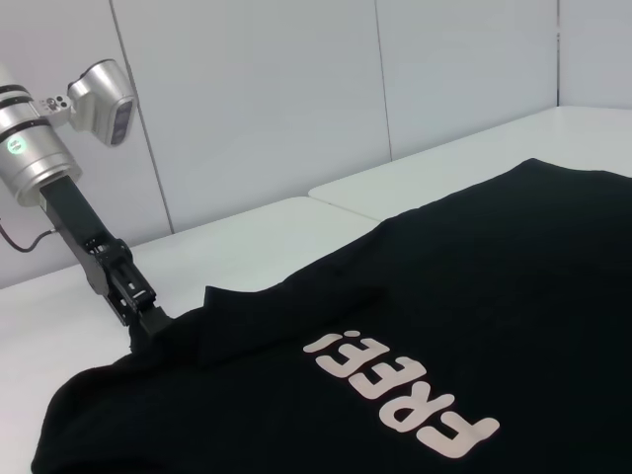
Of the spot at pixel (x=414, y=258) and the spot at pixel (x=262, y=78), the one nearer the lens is the spot at pixel (x=414, y=258).
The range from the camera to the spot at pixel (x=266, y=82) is 84.1 cm.
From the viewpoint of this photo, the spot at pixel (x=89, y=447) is 40.0 cm away.
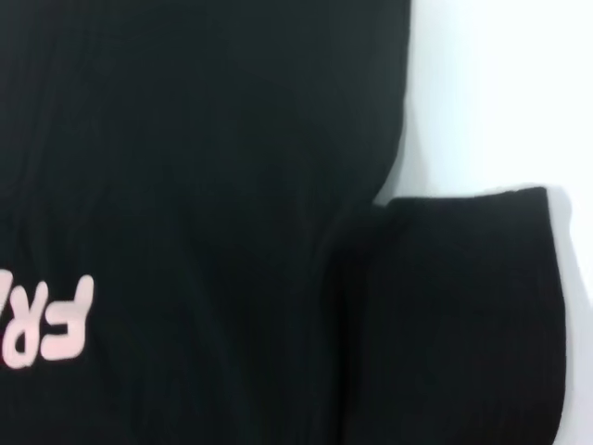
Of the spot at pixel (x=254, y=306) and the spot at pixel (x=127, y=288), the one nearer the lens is the spot at pixel (x=254, y=306).
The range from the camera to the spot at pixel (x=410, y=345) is 22.7 cm.
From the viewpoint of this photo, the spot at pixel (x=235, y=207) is 29.2 cm away.
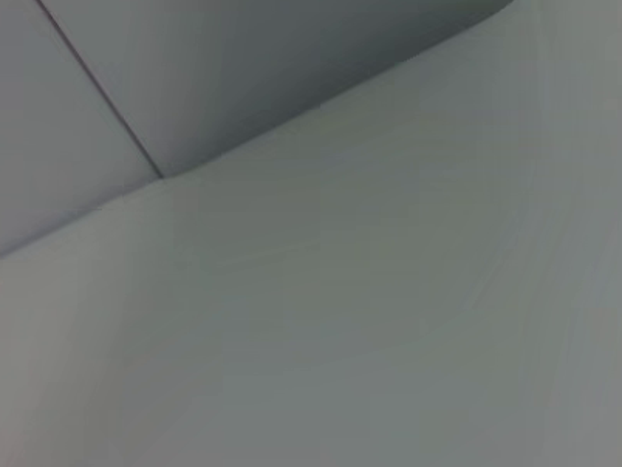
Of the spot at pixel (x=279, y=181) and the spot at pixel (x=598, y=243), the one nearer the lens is the spot at pixel (x=598, y=243).
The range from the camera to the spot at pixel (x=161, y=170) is 89.3 cm.
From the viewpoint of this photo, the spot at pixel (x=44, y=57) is 84.3 cm away.
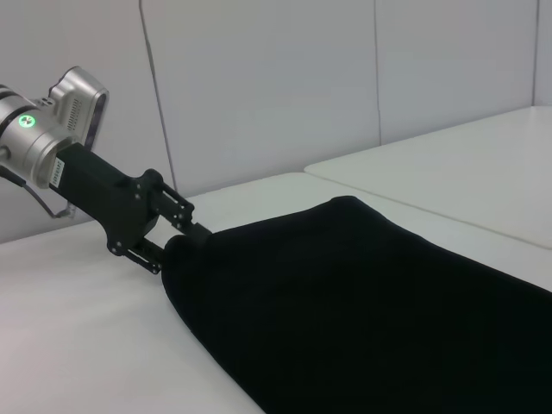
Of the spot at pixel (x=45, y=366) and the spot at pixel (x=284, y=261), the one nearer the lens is the spot at pixel (x=45, y=366).
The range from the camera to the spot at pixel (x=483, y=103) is 102.4 cm.
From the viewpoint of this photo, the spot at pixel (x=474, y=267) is 44.7 cm away.
